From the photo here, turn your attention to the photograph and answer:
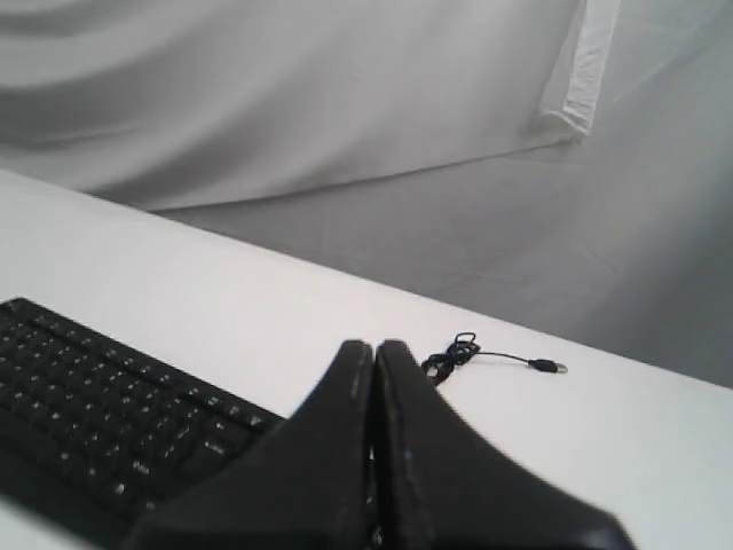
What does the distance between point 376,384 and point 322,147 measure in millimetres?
1025

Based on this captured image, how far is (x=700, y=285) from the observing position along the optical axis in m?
0.988

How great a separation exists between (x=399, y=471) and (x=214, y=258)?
2.216ft

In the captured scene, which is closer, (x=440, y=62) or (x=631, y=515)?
(x=631, y=515)

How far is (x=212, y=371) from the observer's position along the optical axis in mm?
499

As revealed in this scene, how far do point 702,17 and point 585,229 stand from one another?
0.369 metres

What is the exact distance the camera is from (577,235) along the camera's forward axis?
1027 millimetres

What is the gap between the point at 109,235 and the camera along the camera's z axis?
0.728 meters

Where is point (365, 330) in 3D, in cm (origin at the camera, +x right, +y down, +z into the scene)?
(0.0, 8.6, 61.2)

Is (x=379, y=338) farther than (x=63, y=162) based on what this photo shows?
No

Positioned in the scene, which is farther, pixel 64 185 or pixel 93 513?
pixel 64 185

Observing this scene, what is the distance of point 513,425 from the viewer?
50.2 centimetres

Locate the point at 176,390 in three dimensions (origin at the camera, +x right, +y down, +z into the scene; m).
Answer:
(-0.146, 0.107, 0.439)

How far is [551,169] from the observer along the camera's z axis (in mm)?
998

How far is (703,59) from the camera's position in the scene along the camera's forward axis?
865mm

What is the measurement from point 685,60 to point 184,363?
0.845 meters

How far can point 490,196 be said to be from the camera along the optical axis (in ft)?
3.448

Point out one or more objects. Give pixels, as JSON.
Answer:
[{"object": "cable coil", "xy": [452, 354]}]
